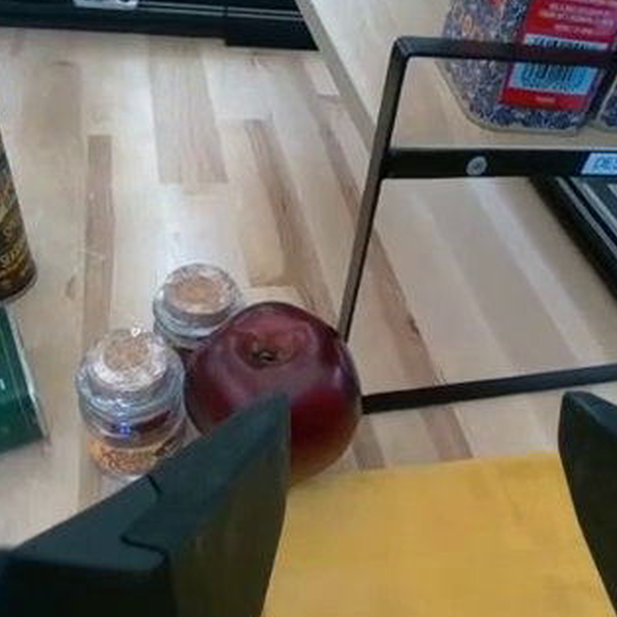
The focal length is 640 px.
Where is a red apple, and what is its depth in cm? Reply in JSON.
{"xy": [276, 352], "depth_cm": 23.6}
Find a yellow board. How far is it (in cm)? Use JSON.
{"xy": [437, 580], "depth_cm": 25.4}
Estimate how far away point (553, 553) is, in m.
0.270
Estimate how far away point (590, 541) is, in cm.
9.6
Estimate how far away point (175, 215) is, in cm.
38.9
